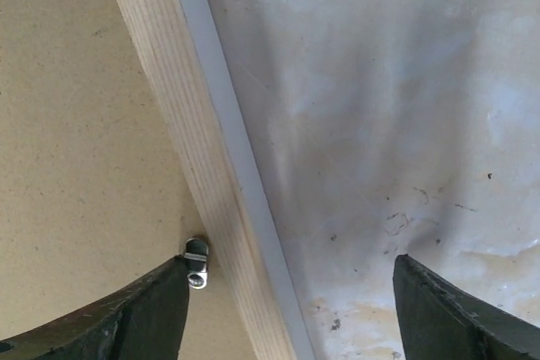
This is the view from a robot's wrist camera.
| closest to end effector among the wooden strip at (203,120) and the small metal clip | the small metal clip |
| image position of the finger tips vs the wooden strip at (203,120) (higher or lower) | lower |
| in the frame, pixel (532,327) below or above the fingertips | below |
